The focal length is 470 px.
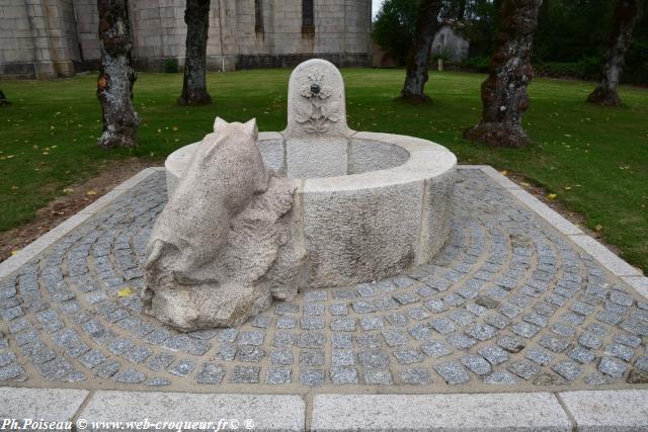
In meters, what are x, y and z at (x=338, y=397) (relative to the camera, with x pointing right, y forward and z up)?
(0.08, 2.70, -1.04)

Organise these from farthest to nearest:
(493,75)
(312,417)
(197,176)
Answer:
(493,75) > (197,176) > (312,417)

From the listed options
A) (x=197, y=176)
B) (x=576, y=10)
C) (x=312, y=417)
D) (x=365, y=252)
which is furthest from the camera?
(x=576, y=10)

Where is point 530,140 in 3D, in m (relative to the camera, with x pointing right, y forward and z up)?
(4.09, 9.38, 1.51)

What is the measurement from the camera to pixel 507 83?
8.85 meters

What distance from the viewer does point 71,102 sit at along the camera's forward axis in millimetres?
15008

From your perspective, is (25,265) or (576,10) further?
(576,10)

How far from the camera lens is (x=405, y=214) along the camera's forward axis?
400 centimetres

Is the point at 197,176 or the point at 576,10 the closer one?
the point at 197,176

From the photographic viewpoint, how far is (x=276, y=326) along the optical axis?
11.1 feet

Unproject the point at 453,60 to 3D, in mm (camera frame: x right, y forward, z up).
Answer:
(9008, 32969, 10881)

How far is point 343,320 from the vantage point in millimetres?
3441

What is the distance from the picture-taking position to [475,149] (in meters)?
8.92

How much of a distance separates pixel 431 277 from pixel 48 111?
13018 millimetres

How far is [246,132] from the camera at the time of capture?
3566 millimetres

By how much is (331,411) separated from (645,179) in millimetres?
6957

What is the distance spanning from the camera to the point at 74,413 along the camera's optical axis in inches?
102

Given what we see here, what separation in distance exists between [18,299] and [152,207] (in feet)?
7.22

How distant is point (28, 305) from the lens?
367 cm

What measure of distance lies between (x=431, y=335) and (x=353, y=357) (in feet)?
1.98

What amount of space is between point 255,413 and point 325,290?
1.40 meters

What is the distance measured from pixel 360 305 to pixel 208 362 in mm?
1227

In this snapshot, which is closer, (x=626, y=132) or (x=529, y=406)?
(x=529, y=406)
